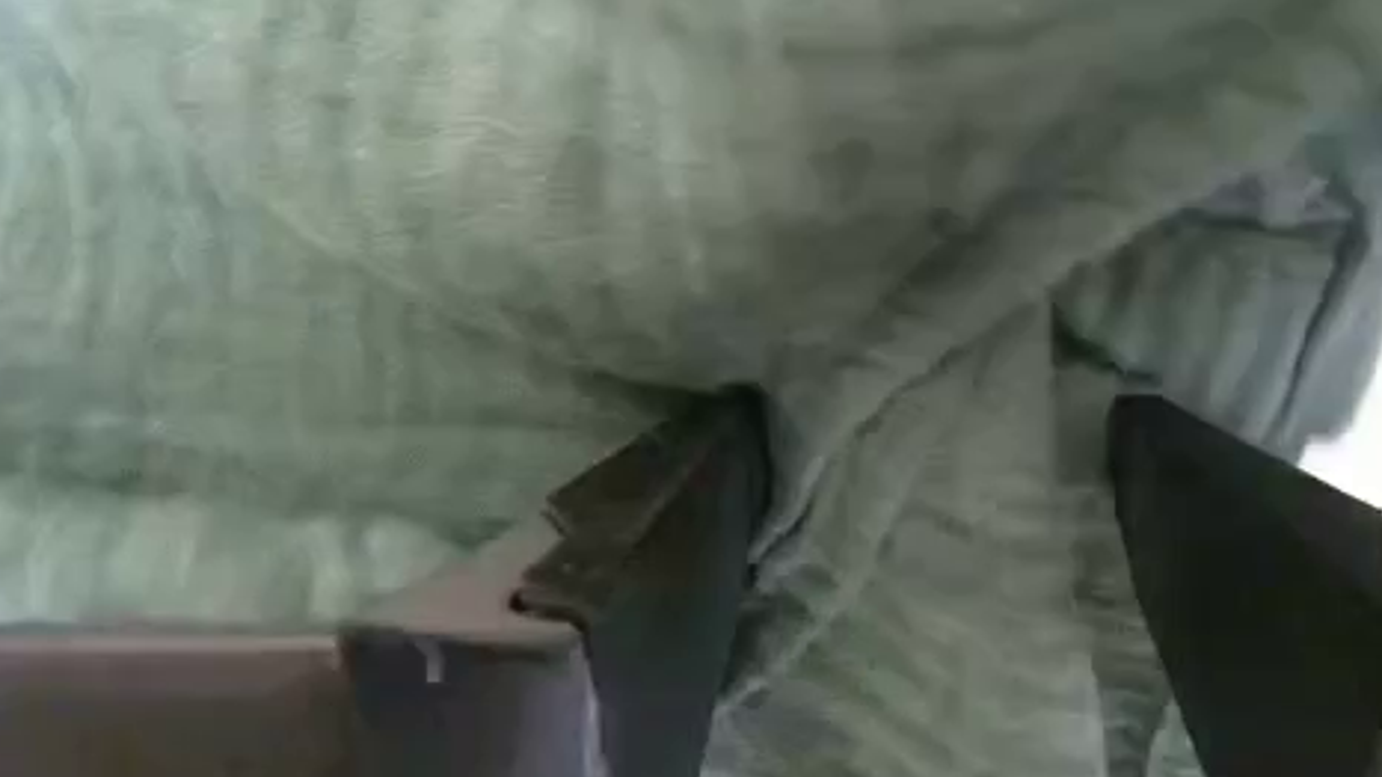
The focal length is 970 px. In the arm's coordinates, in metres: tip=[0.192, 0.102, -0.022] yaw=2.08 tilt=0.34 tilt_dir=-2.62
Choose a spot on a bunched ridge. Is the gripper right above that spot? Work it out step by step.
Bunched ridge: at (879, 360)
Where the gripper would land: (924, 435)
Offset right in the image ≈ -0.005 m
Offset up in the image ≈ 0.009 m
Image right, in the arm's axes = (cos(yaw), sin(yaw)) = (cos(2.08), sin(2.08)) = (-0.487, 0.873)
Image up, in the arm's axes = (-sin(yaw), cos(yaw)) = (-0.873, -0.487)
Move = offset right × image right + offset up × image up = -0.005 × (-0.487, 0.873) + 0.009 × (-0.873, -0.487) = (-0.005, -0.009) m
Target = tip + move = (0.192, 0.102) + (-0.005, -0.009) = (0.187, 0.093) m
Distance to move = √((-0.005)² + (-0.009)²) = 0.010 m
Lined up (within 0.02 m)? 0.010 < 0.02, so yes
